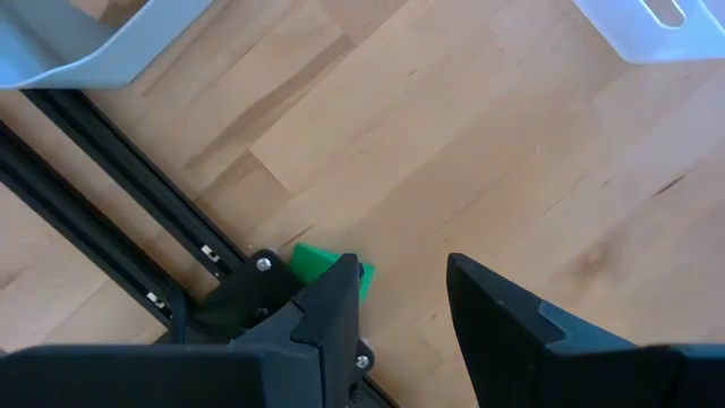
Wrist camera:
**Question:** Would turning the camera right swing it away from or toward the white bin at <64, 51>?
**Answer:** away from

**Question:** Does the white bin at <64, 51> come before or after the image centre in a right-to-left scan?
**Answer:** after

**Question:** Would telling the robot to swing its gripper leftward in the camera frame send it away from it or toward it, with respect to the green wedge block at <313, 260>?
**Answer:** toward it

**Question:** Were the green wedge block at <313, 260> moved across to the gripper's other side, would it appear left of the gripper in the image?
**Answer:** no

